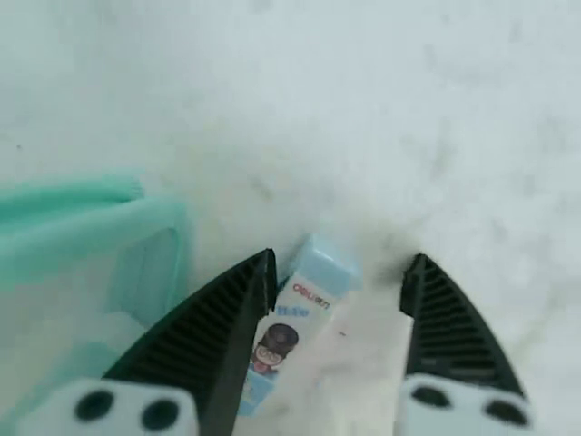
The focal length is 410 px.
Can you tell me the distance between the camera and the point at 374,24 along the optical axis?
0.418 feet

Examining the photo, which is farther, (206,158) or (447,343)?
(206,158)

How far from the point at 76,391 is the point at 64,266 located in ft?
0.35

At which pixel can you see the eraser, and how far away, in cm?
(290, 317), 13.7 cm

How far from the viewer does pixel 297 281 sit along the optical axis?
0.455ft

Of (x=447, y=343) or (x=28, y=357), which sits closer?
(x=447, y=343)

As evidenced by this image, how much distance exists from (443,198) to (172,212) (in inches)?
3.83

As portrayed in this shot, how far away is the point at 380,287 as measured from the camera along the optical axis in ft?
0.48

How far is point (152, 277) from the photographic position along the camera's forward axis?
16.2 centimetres

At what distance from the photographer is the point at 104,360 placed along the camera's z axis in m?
0.18

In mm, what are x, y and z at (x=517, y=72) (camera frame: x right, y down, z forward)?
(65, -44, 123)

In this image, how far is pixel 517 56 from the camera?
0.400 feet

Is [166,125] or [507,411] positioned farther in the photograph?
[166,125]

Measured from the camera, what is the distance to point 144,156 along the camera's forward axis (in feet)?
0.49

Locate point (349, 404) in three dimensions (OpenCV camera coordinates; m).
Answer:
(0.019, 0.073, 0.161)

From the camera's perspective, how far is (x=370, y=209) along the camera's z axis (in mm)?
140

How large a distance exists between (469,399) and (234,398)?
5.7cm

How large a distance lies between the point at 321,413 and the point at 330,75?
5.03 inches
